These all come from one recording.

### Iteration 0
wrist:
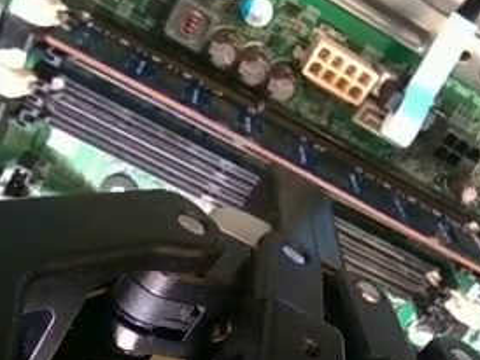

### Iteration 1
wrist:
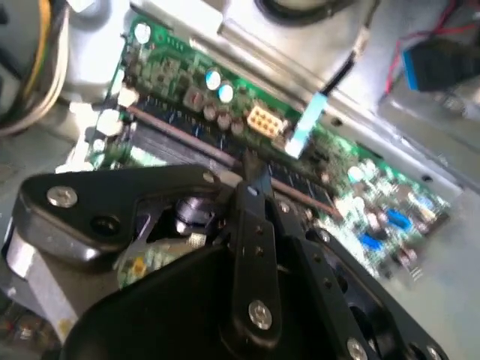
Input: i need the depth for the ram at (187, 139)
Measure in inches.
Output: 6.1 inches
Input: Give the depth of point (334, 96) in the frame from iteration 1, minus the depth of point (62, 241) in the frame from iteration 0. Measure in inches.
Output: 3.9 inches
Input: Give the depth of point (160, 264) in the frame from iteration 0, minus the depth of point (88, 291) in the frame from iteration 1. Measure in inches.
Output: 1.7 inches
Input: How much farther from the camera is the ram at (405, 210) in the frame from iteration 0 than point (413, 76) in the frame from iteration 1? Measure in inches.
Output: 1.6 inches
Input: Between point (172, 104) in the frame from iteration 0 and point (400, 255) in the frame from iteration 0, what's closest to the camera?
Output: point (172, 104) in the frame from iteration 0
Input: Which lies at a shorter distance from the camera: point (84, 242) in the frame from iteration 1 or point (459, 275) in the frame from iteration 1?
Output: point (84, 242) in the frame from iteration 1
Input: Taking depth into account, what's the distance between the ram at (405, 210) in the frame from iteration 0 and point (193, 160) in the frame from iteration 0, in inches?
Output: 2.5 inches
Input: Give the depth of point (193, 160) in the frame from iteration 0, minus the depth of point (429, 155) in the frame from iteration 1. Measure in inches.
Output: 2.4 inches
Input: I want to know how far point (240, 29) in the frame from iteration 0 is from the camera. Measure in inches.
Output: 7.5 inches
